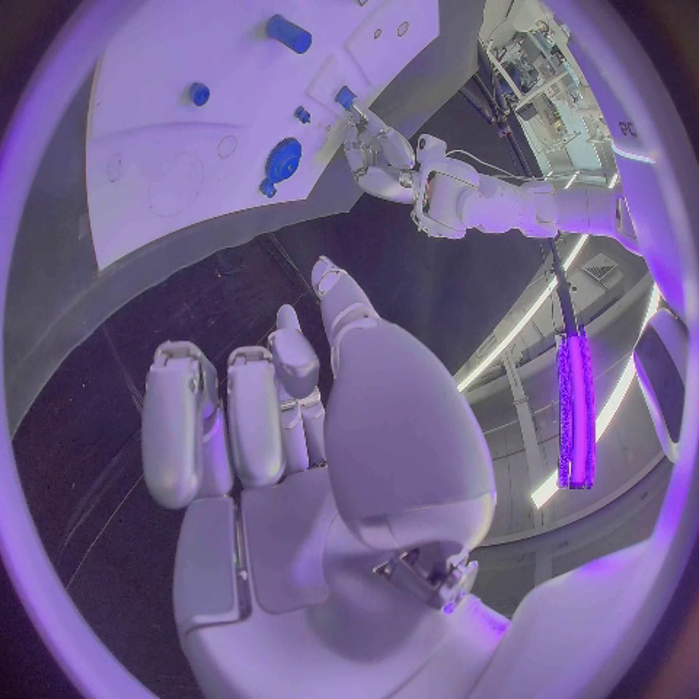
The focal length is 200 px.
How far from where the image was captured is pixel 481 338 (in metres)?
1.059

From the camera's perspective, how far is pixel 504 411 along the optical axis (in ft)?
6.711

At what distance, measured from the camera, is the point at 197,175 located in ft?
0.485

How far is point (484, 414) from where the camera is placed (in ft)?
7.530

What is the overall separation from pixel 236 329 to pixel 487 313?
133.6 centimetres

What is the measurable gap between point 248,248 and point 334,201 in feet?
1.431

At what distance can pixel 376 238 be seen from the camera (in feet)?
2.875

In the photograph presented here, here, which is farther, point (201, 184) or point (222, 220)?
point (222, 220)

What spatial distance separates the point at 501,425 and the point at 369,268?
7.911 ft

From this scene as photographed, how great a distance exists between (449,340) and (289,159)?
1120 millimetres

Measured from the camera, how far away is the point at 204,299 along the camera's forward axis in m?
0.615

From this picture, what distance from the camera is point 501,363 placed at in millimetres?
2390

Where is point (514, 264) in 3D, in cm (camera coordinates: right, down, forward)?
(103.5, -40.8, 87.8)

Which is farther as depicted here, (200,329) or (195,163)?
(200,329)

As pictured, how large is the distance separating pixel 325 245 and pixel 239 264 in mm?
401

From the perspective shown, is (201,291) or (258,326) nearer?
(201,291)

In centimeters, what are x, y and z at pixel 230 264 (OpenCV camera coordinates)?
(-45.7, -27.7, 70.4)

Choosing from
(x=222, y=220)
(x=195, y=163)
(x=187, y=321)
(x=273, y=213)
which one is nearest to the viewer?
(x=195, y=163)

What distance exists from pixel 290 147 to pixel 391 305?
85.3 cm

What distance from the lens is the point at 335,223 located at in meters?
0.861

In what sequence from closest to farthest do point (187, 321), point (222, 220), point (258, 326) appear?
1. point (222, 220)
2. point (187, 321)
3. point (258, 326)

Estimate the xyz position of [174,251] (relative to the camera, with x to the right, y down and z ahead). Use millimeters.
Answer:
(-226, -105, 195)

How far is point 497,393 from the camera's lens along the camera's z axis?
2.303 metres
